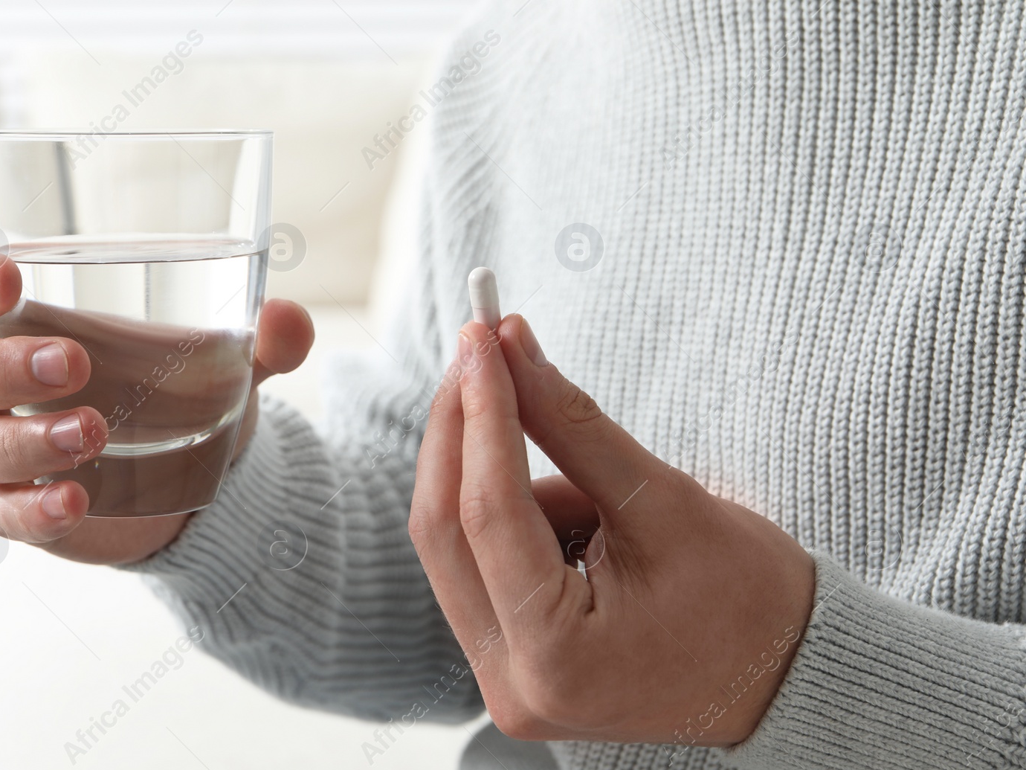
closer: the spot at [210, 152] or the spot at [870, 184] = spot at [210, 152]
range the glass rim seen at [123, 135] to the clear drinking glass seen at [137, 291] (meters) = 0.042
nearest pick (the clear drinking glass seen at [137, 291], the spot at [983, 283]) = clear drinking glass seen at [137, 291]
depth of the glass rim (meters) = 0.365
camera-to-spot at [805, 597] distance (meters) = 0.418
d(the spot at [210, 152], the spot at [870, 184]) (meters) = 0.240
